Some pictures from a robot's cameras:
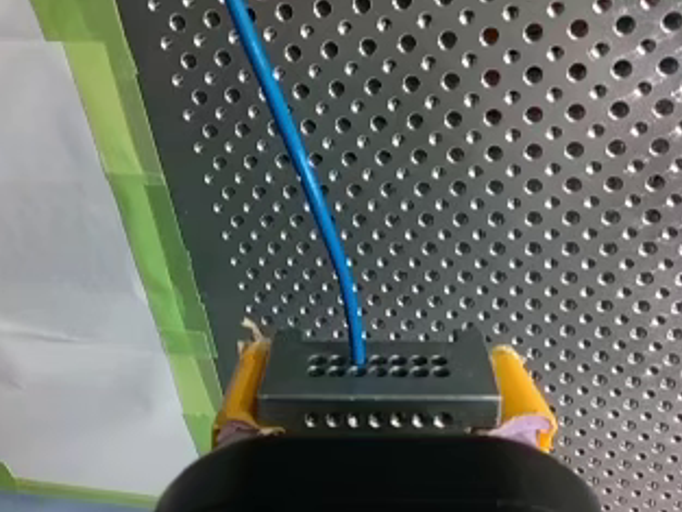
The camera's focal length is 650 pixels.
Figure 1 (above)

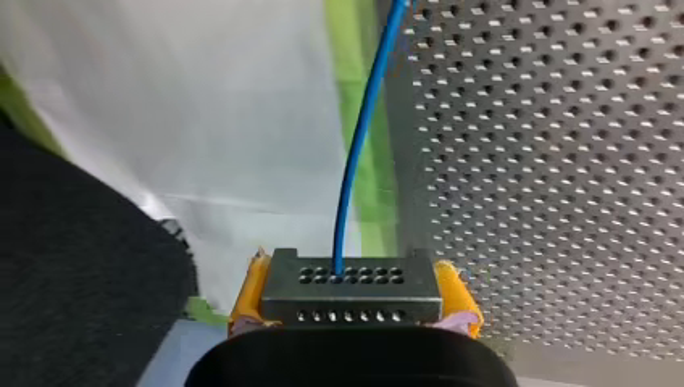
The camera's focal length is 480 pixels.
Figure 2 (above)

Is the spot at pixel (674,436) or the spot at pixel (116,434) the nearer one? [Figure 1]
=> It's the spot at pixel (674,436).
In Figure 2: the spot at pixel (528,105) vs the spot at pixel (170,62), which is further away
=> The spot at pixel (170,62) is farther.
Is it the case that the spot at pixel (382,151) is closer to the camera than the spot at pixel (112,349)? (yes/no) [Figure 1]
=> Yes.
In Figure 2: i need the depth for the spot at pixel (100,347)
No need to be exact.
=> Somewhere near 540 mm.
